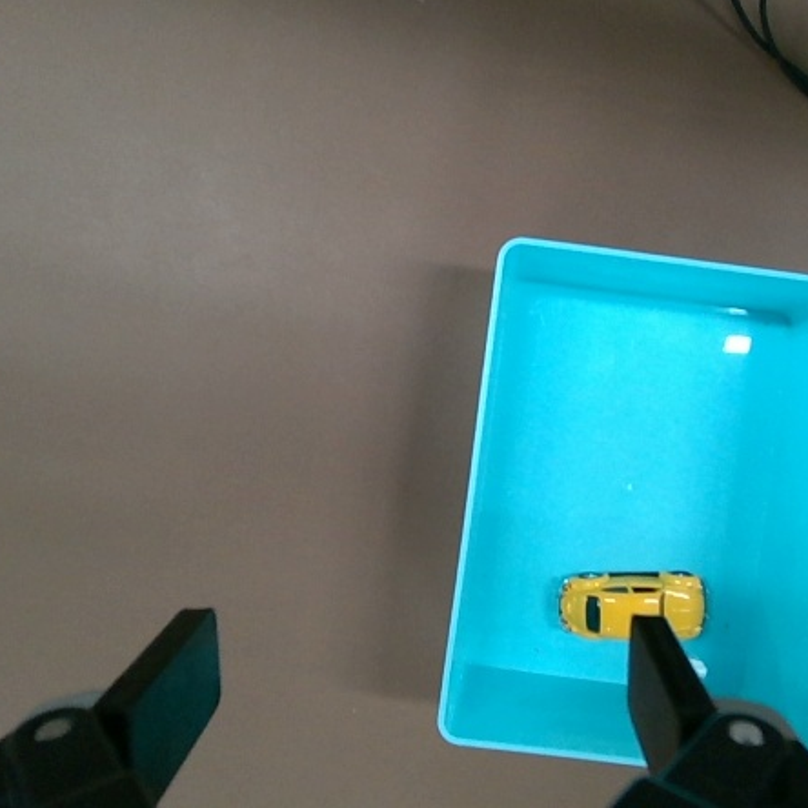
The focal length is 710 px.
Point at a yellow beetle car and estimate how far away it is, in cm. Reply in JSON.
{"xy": [599, 603], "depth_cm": 50.4}
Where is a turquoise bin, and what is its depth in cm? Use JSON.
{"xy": [672, 424], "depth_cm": 53.9}
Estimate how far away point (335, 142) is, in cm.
54.2
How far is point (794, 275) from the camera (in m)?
0.429
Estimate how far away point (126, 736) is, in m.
0.113
